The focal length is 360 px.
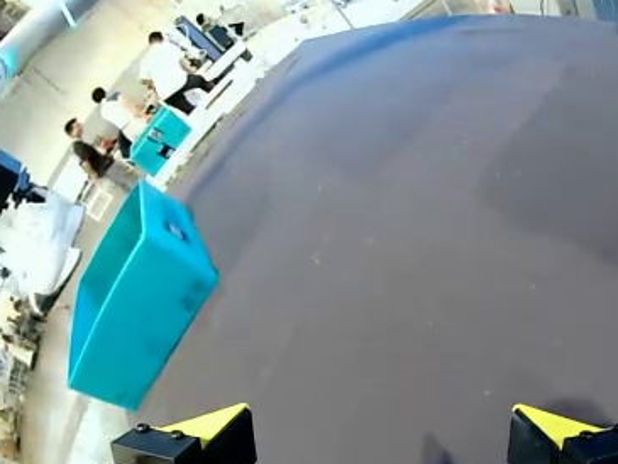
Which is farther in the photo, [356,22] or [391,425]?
[356,22]

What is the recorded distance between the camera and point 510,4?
5.794ft

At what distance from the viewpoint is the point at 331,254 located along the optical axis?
0.400 meters

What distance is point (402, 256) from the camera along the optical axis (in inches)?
13.12

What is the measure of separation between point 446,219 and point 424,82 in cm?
27.4

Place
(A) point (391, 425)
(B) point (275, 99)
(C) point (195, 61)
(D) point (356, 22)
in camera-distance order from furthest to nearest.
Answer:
(C) point (195, 61)
(D) point (356, 22)
(B) point (275, 99)
(A) point (391, 425)

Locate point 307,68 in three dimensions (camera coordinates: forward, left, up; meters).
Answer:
(0.867, 0.021, 0.424)

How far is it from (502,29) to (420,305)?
0.479 metres

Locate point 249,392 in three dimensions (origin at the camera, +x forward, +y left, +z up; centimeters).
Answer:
(36.7, 7.2, -17.3)

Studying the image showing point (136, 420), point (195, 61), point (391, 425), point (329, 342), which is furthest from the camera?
point (195, 61)

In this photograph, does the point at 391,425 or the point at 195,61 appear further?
the point at 195,61

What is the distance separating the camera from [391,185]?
0.400 metres

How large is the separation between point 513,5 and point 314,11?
2623 mm

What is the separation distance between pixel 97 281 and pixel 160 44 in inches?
146.15

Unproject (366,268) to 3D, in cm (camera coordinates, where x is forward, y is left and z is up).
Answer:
(35.4, -5.7, -3.6)

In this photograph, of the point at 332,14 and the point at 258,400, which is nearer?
the point at 258,400

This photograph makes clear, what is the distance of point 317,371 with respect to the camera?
0.323m

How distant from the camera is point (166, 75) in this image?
3491 millimetres

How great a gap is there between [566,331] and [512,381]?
0.178ft

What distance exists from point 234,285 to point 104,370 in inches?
10.40

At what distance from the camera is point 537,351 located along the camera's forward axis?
0.204 meters

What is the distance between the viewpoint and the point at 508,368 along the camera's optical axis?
0.211 metres

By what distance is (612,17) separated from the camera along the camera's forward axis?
47.1 centimetres
